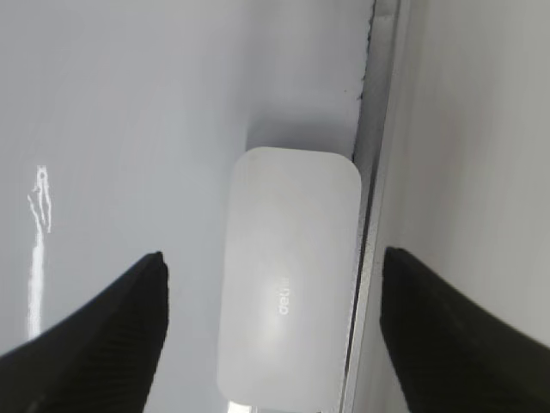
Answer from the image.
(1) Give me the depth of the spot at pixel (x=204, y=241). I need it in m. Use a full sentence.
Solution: From the viewpoint of this photo, the spot at pixel (x=204, y=241) is 0.237 metres away.
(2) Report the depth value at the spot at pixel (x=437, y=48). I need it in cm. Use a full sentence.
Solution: The distance between the lens and the spot at pixel (x=437, y=48) is 21.8 centimetres.
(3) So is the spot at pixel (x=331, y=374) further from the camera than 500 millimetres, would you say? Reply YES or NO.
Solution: NO.
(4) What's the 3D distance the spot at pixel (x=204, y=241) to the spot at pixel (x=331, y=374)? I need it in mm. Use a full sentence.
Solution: The straight-line distance between the spot at pixel (x=204, y=241) and the spot at pixel (x=331, y=374) is 97 millimetres.
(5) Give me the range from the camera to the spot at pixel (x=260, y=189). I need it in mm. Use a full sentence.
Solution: The range from the camera to the spot at pixel (x=260, y=189) is 205 millimetres.
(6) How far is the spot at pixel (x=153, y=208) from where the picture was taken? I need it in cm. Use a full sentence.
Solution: The range from the camera to the spot at pixel (x=153, y=208) is 23.7 centimetres.
